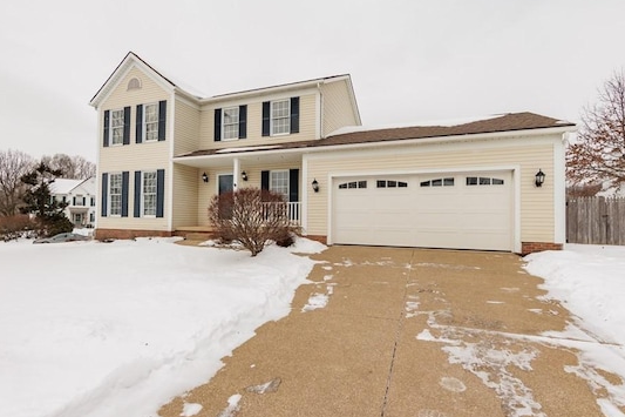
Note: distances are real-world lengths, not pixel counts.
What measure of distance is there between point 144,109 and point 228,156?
16.8 ft

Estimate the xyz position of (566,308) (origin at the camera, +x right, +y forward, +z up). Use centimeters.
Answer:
(371, 436, -146)

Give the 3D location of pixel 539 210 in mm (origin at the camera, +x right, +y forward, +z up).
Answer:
(6001, 7922, -61)

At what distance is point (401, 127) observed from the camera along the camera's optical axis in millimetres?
11150

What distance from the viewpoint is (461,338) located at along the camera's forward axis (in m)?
3.37

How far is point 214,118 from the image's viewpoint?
44.0 ft

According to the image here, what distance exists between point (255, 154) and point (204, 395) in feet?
30.6

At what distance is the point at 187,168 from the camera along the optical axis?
507 inches

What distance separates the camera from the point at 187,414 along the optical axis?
2111mm

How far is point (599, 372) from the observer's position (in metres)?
2.68

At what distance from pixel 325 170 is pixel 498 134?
5037 millimetres

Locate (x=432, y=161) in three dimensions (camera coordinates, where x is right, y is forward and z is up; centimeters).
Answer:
(355, 887, 140)

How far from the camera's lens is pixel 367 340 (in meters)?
3.36

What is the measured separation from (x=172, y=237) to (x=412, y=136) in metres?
9.74

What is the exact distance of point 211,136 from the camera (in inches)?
526

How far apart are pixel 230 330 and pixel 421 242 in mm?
6841

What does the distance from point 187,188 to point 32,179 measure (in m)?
8.85

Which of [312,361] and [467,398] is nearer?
[467,398]

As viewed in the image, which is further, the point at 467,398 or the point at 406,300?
the point at 406,300

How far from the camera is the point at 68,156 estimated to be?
46297mm

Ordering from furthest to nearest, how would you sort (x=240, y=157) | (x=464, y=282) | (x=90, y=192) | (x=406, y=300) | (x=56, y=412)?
(x=90, y=192), (x=240, y=157), (x=464, y=282), (x=406, y=300), (x=56, y=412)

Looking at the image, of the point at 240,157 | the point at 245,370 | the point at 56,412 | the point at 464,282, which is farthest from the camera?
the point at 240,157

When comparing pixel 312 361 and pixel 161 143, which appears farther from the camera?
pixel 161 143
